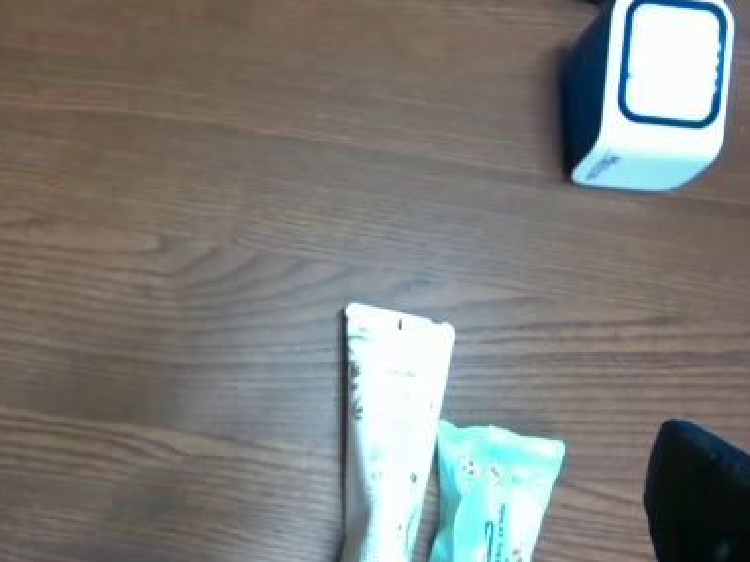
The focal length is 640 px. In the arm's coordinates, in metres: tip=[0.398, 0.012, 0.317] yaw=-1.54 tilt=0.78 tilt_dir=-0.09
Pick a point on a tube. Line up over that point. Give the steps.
Tube: pixel (399, 342)
Spot straight below the gripper: (236, 440)
Offset right in the image ~ 0.104 m
Offset up in the image ~ 0.063 m
Image right, in the arm's axes = (cos(yaw), sin(yaw)) = (cos(-1.54), sin(-1.54)) = (0.031, -1.000)
Image up, in the arm's axes = (-sin(yaw), cos(yaw)) = (1.000, 0.031)
Move = offset right * image right + offset up * image up = 0.104 * (0.031, -1.000) + 0.063 * (1.000, 0.031) = (0.066, -0.102) m
New position = tip + move = (0.398, 0.012) + (0.066, -0.102) = (0.464, -0.090) m
Distance to move = sqrt(0.066**2 + (-0.102)**2) = 0.121 m
Lined up already (within 0.02 m)? 0.121 >= 0.02, so no
